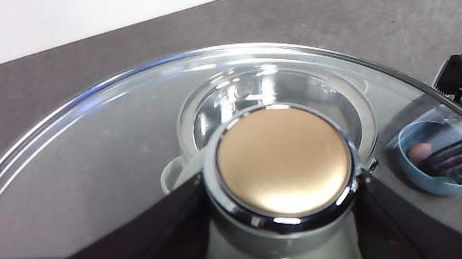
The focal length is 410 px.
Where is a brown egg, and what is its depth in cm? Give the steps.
Location: (421, 150)
Edges: (409, 159), (429, 144)
Apparent size = sqrt((429 - 409)^2 + (159 - 144)^2) = 25 px
Physical size: about 3.2 cm
Depth = focal length * physical size / apparent size = 410 * 3.2 / 25 = 52.5 cm
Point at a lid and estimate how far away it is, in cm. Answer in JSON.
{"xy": [82, 174], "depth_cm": 54.5}
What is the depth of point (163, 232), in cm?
9.0
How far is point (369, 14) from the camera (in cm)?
89.6
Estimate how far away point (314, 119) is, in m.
0.12
